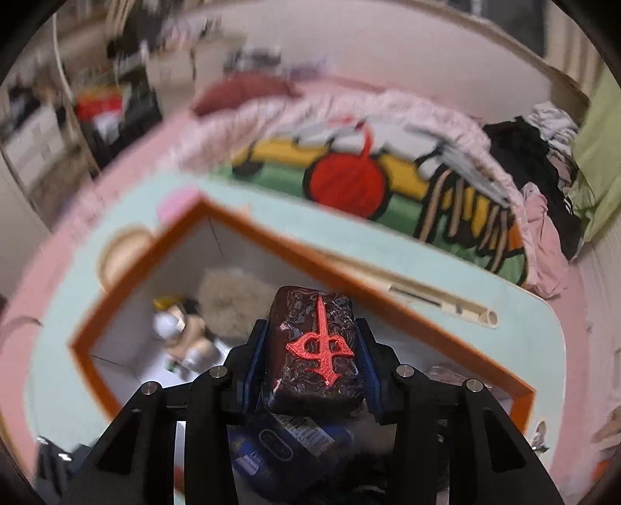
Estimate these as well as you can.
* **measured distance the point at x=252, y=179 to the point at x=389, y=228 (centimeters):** 15.0
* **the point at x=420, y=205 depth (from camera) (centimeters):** 21.2
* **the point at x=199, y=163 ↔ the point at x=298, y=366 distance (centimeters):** 50.4
